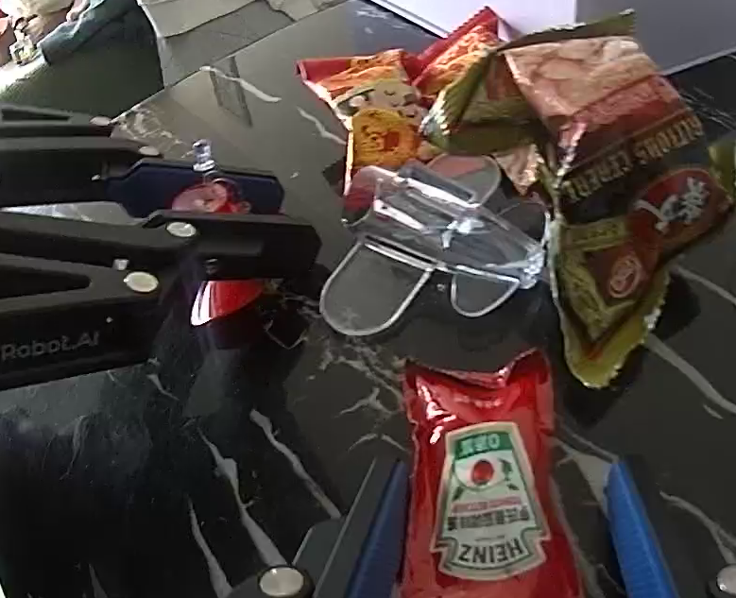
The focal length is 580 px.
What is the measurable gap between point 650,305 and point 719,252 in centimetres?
4.9

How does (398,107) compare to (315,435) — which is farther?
(398,107)

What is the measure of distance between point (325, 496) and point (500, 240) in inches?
3.14

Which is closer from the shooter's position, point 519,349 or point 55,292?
point 55,292

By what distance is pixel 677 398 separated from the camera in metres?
0.129

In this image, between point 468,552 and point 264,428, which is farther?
point 264,428

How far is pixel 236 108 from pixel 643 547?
10.01 inches

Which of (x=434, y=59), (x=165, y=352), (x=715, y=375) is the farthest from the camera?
(x=434, y=59)

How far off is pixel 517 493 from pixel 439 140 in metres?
0.090

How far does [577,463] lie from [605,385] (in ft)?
0.064

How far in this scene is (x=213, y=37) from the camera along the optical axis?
81.1 cm

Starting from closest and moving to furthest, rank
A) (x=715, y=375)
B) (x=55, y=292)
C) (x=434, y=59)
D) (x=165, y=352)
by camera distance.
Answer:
(x=55, y=292)
(x=715, y=375)
(x=165, y=352)
(x=434, y=59)

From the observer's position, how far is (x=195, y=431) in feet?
0.504

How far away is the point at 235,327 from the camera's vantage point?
0.572 ft

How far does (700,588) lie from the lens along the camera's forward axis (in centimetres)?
6.4

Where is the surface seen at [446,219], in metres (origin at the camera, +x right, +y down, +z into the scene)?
(0.021, -0.022, 0.157)

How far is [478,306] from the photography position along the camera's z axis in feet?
0.497

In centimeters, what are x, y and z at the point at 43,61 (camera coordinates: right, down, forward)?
(-56.9, -38.7, 81.2)

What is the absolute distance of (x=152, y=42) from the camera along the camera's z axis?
0.848 metres

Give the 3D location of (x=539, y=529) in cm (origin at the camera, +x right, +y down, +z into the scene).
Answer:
(3.3, 4.6, 10.6)

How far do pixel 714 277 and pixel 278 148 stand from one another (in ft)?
0.567

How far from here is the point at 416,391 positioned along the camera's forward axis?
137 millimetres

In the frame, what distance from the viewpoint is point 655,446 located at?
123 millimetres
